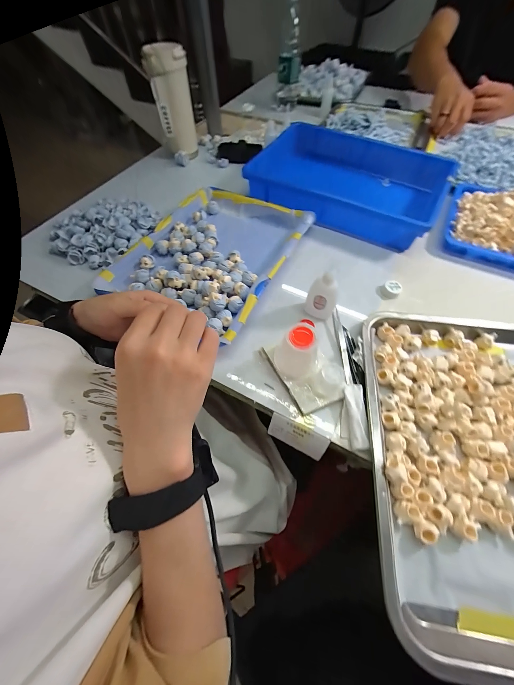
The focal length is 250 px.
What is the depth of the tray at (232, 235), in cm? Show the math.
Endpoints: (94, 287), (313, 215)
Physical span ≈ 41.2 cm
Span in the image = sqrt((313 - 94)^2 + (287 - 215)^2) = 231 px
Distance from the camera = focal length * physical span / span in the image = 250 * 41.2 / 231 = 44.6 cm
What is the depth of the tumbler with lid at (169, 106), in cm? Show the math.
Endpoints: (161, 42), (176, 154)
Physical span ≈ 24.5 cm
Span in the image = sqrt((176 - 161)^2 + (154 - 42)^2) = 113 px
Distance from the camera = focal length * physical span / span in the image = 250 * 24.5 / 113 = 54.2 cm
